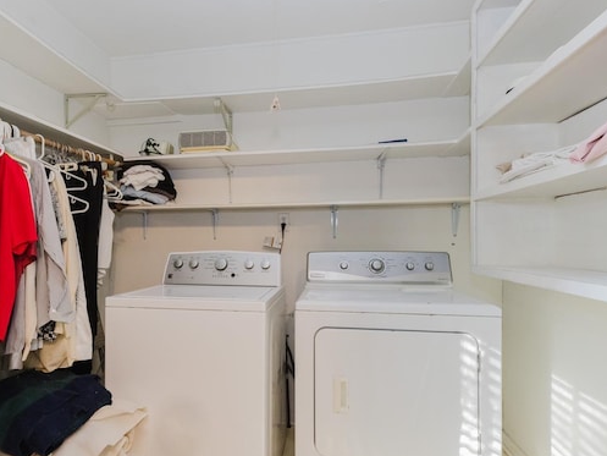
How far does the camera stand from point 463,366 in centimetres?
127

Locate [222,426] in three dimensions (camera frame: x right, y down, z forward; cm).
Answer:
(-32, 78, 129)

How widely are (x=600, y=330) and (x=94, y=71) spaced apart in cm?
279

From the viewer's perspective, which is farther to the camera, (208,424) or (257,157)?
(257,157)

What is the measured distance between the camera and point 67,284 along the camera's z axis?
1248 mm

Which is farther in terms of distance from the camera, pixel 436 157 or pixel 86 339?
pixel 436 157

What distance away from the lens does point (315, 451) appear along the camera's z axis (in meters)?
1.31

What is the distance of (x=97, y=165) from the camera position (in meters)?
1.72

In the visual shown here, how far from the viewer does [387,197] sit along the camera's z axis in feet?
7.06

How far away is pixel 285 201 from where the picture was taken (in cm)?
220

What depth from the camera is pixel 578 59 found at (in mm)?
1096

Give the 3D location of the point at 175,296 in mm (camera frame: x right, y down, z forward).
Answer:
(-558, 297, 1419)

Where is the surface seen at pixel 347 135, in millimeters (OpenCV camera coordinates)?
(265, -580, 2196)

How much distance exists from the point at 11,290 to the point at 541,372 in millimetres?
2187

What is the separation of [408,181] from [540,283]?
106cm

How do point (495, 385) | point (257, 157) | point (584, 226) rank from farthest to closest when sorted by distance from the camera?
1. point (257, 157)
2. point (584, 226)
3. point (495, 385)

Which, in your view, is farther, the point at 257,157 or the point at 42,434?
the point at 257,157

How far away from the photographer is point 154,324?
4.38 ft

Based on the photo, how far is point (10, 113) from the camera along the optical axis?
1.32 m

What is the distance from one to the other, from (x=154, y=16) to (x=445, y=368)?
223cm

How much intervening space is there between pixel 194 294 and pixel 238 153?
0.86 meters

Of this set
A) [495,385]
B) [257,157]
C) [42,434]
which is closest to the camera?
[42,434]

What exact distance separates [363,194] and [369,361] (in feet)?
3.71
